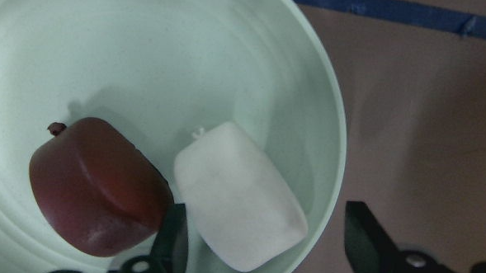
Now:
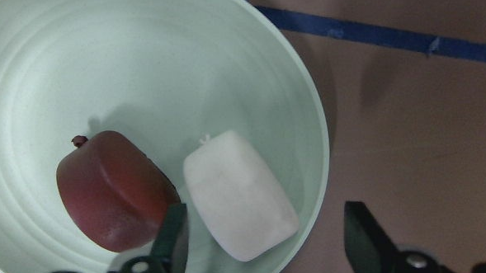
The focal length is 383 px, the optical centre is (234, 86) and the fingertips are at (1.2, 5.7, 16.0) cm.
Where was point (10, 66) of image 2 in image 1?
out of view
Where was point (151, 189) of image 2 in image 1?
[139, 186]
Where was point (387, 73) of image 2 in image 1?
[414, 57]
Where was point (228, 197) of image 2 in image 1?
[224, 201]
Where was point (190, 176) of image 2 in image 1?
[181, 175]
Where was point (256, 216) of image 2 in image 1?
[258, 222]
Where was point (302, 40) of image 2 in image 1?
[318, 15]
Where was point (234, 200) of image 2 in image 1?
[232, 203]
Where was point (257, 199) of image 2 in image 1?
[259, 202]
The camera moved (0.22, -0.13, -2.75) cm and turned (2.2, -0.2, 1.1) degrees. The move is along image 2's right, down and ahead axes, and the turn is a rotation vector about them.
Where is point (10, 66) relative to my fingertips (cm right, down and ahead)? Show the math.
Same point in image 1: out of view, so can't triangulate
Depth ≈ 19.1 cm
Right of the camera = (x - centre x) * depth / focal length = (10 - 234) * 19.1 / 383 = -11.2 cm
Down from the camera = (y - centre y) * depth / focal length = (66 - 86) * 19.1 / 383 = -1.0 cm
From the fingertips = (right, down, depth) - fingertips = (-11.2, -1.0, 19.1) - (1.2, 5.7, 16.0) = (-12.4, -6.7, 3.1) cm
Would closing now pinch that exact spot? no
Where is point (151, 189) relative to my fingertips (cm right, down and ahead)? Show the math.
Same point in image 1: (139, 186)
Lens distortion: small
With the camera's turn undone = (139, 186) rotated by (-2.2, 0.2, -1.1) degrees = (141, 204)
Disparity in y = 204 - 189 = 15 px
Pixels from centre = 204 - 86 = 118 px
Depth = (focal length * move down - pixels from centre * move ahead) / disparity = (383 * (-0.13) - 118 * (-2.75)) / 15 = (-49.79 - (-324.5)) / 15 = 274.71 / 15 = 18.3 cm
Right of the camera = (x - centre x) * depth / focal length = (151 - 234) * 18.3 / 383 = -4.0 cm
Down from the camera = (y - centre y) * depth / focal length = (189 - 86) * 18.3 / 383 = 4.9 cm
From the fingertips = (right, down, depth) - fingertips = (-4.0, 4.9, 18.3) - (1.2, 5.7, 16.0) = (-5.2, -0.8, 2.3) cm
Would closing now pinch that exact spot? no
